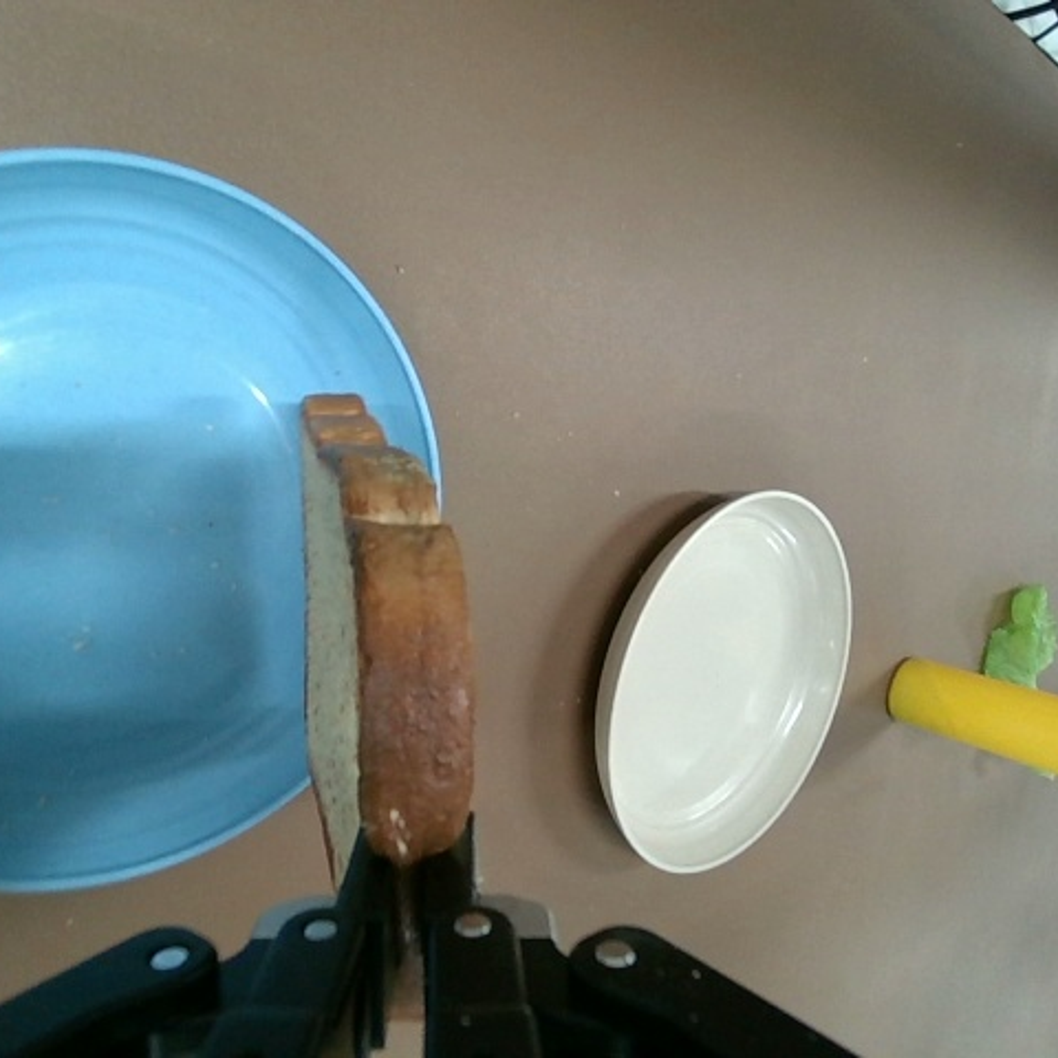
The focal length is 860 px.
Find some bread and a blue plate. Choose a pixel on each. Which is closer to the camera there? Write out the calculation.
Bread: pixel (386, 594), depth ≈ 13.2 cm
Blue plate: pixel (38, 362), depth ≈ 22.6 cm
Comparison: 13.2 < 22.6
Closer to the camera: bread
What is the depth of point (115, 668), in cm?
25.3
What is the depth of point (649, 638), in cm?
41.3
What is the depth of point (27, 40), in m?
0.219
